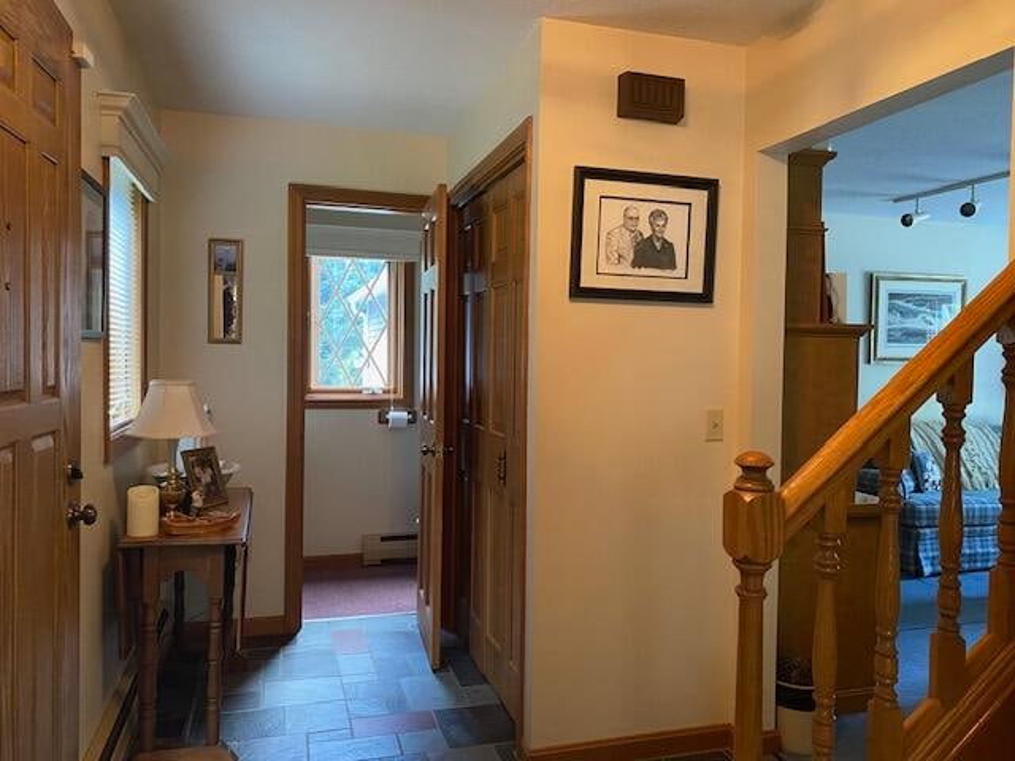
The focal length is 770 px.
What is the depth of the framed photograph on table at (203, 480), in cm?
275.2
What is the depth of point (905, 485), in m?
4.492
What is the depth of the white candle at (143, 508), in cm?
243.6
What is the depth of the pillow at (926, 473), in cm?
507.4
